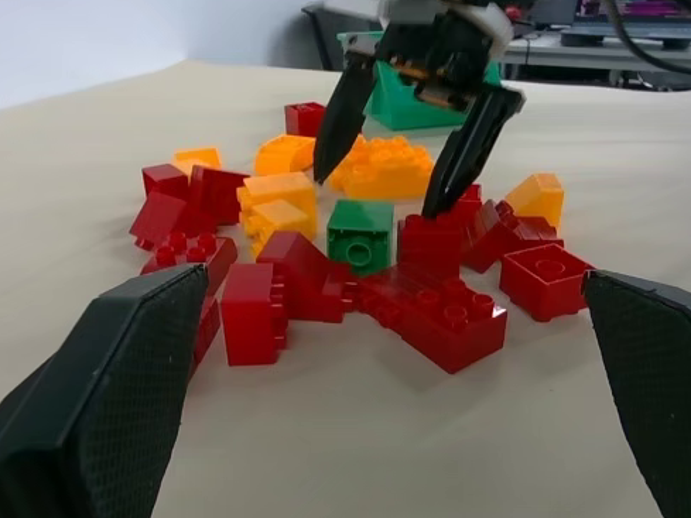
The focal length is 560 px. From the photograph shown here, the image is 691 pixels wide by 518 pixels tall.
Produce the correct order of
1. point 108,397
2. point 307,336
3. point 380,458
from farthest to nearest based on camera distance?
point 307,336 > point 380,458 > point 108,397

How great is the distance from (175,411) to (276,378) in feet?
0.45

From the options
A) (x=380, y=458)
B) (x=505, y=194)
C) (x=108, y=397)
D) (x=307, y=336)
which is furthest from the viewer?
(x=505, y=194)

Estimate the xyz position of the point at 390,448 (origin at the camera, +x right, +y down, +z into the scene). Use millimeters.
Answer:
(15, 64, 189)

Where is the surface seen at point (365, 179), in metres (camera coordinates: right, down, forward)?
(0.014, -0.054, 0.382)

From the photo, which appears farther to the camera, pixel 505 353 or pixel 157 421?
pixel 505 353

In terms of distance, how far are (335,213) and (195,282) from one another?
0.657ft

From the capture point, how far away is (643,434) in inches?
3.26

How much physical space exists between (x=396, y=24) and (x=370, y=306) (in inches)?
5.51

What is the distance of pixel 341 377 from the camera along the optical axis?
22.2cm

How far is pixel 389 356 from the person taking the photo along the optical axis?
23.5 cm

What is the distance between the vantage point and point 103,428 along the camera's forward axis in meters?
0.06

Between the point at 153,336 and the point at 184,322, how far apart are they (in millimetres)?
14

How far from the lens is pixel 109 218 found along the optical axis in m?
0.36

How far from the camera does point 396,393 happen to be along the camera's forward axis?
0.702 feet

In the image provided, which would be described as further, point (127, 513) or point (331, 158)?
point (331, 158)

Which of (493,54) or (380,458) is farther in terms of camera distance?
(493,54)

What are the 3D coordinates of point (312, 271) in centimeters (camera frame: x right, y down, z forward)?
(-1.5, 0.6, 26.2)

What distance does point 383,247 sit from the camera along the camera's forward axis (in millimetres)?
281

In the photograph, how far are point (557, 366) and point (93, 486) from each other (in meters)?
0.20

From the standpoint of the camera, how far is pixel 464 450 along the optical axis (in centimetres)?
18.7

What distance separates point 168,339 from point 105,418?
0.065 feet

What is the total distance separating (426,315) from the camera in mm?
231
